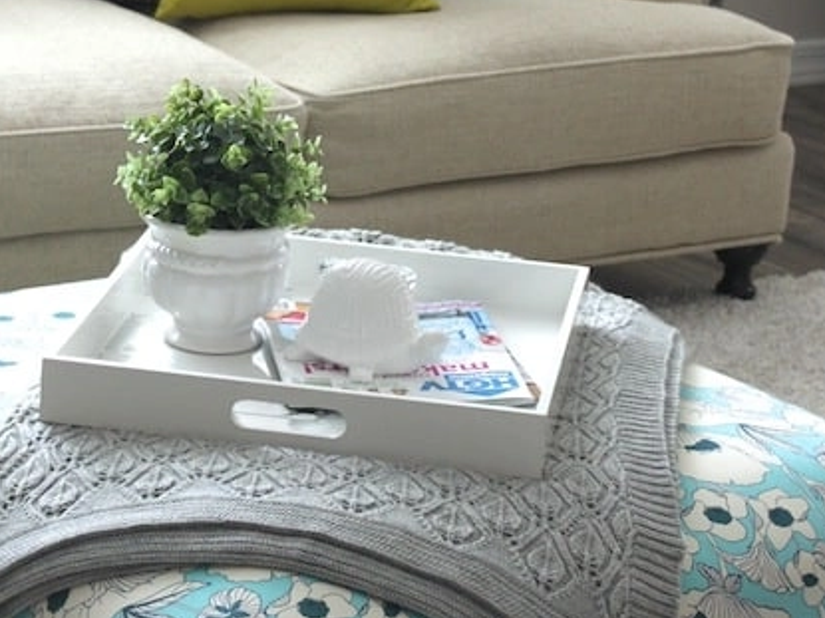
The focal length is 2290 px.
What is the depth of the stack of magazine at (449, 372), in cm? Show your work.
Edge pixels: (259, 335), (515, 358)
Actual span ≈ 23.2 cm
Span in pixels = √((515 − 259)² + (358 − 335)²) = 257 px
Depth = focal length × actual span ÷ span in pixels = 2290 × 23.2 ÷ 257 = 206.7 cm
